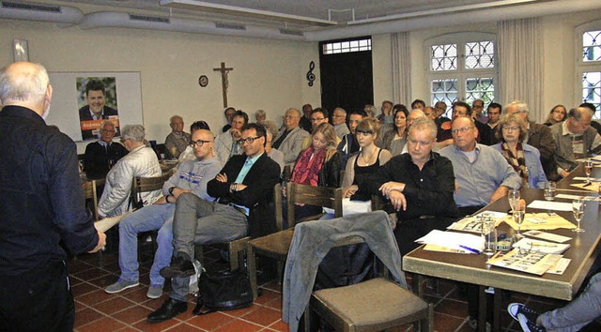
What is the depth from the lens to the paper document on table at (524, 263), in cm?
238.3
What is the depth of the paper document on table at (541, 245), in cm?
257.6
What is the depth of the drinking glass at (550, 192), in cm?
363.1
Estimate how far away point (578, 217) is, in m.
2.820
